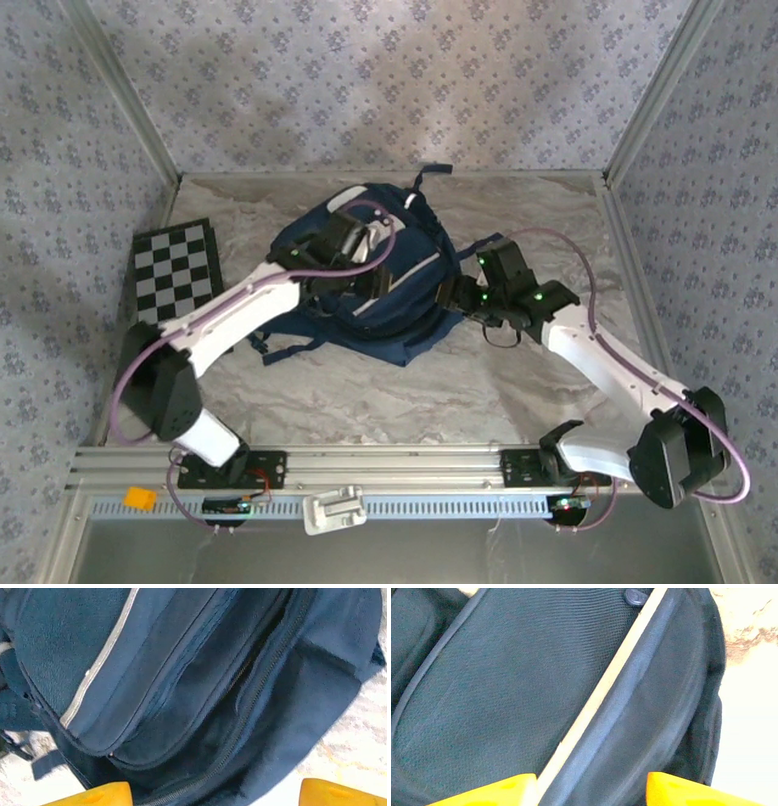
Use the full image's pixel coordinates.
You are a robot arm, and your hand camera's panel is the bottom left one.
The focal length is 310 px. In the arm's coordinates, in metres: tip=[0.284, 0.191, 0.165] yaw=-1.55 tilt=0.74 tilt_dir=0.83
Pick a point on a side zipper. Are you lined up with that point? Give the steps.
Side zipper: at (274, 647)
Where the gripper would land if lowered straight down: (312, 743)
Gap right in the image ≈ -0.011 m
Gap up in the image ≈ 0.054 m
Image right, in the arm's axes = (cos(yaw), sin(yaw)) = (cos(-1.55), sin(-1.55)) = (0.021, -1.000)
Image up, in the arm's axes = (-sin(yaw), cos(yaw)) = (1.000, 0.021)
Move = gap right × image right + gap up × image up = -0.011 × (0.021, -1.000) + 0.054 × (1.000, 0.021) = (0.054, 0.012) m
New position = tip + move = (0.284, 0.191) + (0.054, 0.012) = (0.338, 0.203) m
Length of the move = √(0.054² + 0.012²) = 0.055 m
Lined up (within 0.02 m)? 0.055 ≥ 0.02, so no
